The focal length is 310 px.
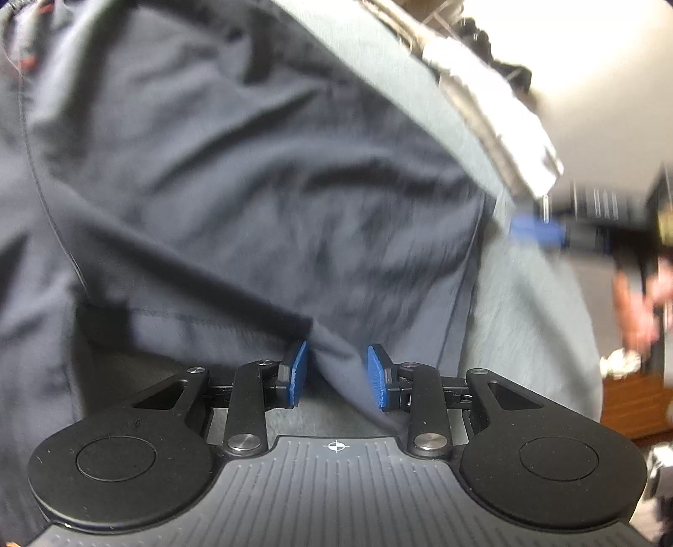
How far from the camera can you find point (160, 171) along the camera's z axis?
13.5 centimetres

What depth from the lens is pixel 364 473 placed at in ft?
0.178

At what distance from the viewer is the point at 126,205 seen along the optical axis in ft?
0.403

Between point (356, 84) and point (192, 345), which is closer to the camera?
point (192, 345)

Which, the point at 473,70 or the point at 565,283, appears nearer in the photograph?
the point at 473,70

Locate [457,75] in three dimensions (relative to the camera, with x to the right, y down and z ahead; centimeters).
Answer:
(17.1, -30.0, 36.9)

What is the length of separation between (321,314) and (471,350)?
14.1 centimetres

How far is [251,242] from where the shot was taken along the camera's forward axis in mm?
159

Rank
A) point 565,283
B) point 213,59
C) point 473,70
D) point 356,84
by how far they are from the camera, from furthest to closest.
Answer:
point 565,283 > point 473,70 > point 356,84 > point 213,59

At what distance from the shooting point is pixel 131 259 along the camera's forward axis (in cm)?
10.9

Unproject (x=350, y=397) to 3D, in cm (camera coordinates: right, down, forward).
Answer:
(0.6, 5.9, 15.4)

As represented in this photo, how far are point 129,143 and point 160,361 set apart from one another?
112mm

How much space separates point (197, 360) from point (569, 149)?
1.486 meters

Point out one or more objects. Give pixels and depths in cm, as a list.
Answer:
- dark navy garment (253, 189): 16.4 cm
- grey bedcover (526, 295): 33.2 cm

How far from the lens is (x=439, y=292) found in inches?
8.71

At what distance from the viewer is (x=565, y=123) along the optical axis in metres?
0.993

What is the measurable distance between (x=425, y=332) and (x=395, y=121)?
18.6 cm

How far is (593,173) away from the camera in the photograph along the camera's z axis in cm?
90.2
